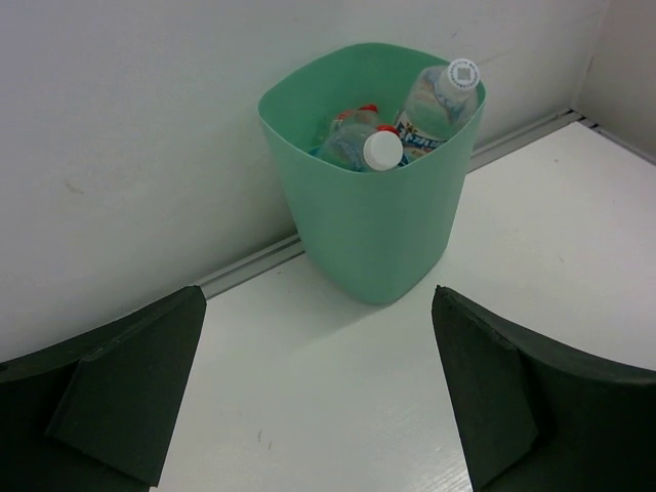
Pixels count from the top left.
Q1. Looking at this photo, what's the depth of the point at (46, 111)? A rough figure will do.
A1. 41 cm

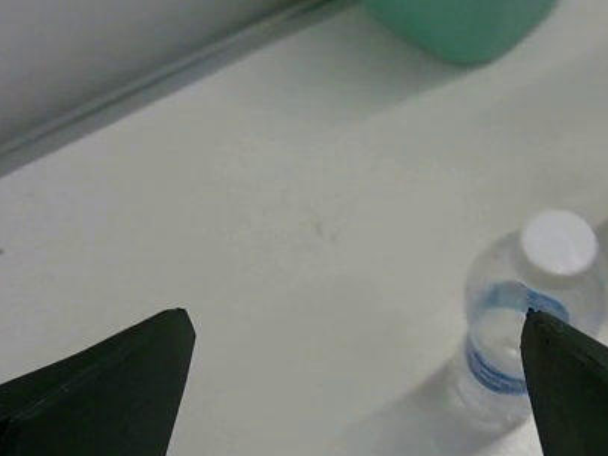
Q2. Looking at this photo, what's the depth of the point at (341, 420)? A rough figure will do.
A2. 42 cm

